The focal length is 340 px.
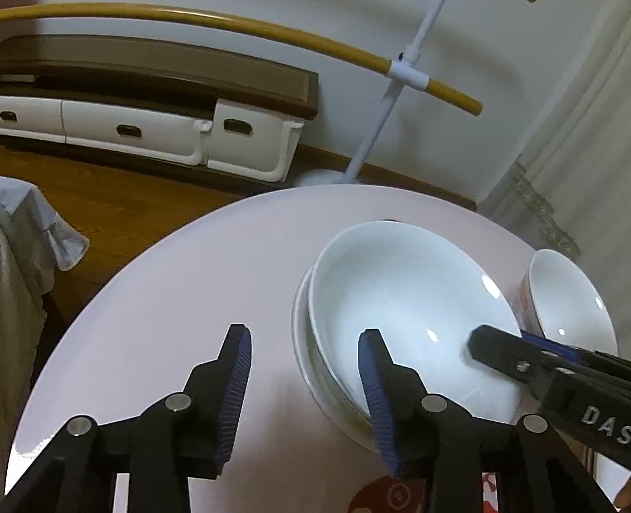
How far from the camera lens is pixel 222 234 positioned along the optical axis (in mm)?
263

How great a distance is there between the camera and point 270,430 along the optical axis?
0.187m

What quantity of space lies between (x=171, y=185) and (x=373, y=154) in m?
0.948

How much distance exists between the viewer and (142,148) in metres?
1.140

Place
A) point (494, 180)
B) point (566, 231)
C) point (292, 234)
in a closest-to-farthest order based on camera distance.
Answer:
point (292, 234)
point (566, 231)
point (494, 180)

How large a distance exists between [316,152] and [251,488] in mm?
1557

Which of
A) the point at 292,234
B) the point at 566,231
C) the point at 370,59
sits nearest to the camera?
the point at 292,234

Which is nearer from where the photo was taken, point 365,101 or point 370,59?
point 370,59

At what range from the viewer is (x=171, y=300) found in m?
0.218

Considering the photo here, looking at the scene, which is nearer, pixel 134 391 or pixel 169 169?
pixel 134 391

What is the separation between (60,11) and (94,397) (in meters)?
1.236

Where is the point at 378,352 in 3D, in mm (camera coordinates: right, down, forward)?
(19, 30, 105)

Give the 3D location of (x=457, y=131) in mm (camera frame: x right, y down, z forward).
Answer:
(679, -594, 1499)

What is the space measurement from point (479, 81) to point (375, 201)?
53.61 inches

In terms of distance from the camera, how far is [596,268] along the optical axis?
3.049ft

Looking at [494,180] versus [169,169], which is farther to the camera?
[494,180]

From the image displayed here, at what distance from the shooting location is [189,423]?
7.5 centimetres

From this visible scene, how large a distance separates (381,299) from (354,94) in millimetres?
1378

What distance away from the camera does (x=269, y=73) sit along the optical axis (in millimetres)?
1134

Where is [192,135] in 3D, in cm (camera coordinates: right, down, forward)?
(-42.5, -42.1, 111.3)

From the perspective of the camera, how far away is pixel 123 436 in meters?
0.068

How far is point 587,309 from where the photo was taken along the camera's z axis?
25.5 cm

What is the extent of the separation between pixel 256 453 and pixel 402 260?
0.142m
